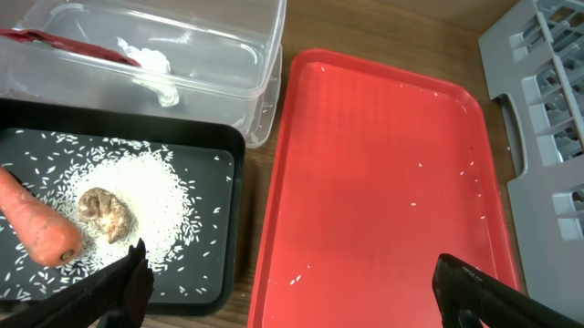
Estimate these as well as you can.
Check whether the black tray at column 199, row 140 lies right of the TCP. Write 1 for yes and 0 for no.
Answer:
0
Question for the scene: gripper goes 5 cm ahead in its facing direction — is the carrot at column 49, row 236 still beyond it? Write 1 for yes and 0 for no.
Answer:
1
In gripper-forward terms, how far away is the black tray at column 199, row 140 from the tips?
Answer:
Approx. 23.7 cm.
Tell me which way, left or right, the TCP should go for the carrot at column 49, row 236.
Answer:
Left.
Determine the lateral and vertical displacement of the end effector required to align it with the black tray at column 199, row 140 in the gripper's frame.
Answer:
Left by 10.3 cm and down by 4.9 cm.
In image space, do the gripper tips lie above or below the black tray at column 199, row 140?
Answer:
Below.
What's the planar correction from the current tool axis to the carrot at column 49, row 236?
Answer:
Left by 19.7 cm and down by 8.5 cm.
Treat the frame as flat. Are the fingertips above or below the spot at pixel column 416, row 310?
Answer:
Above.
